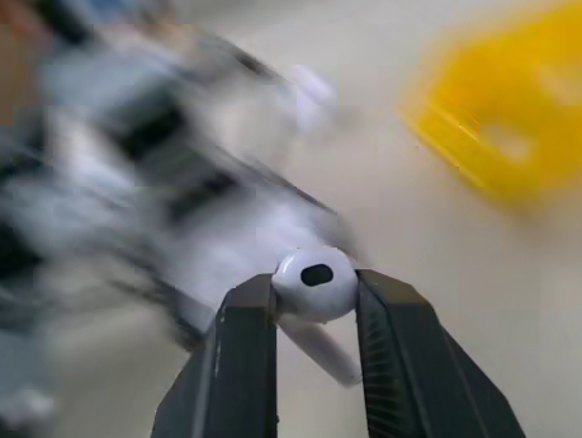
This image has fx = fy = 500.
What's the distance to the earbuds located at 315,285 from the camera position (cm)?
9.8
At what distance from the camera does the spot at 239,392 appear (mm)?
62
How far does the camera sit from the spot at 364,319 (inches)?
3.4
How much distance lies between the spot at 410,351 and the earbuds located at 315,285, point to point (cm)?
3.4
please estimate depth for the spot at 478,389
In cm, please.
6.4
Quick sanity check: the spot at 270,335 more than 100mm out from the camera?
No
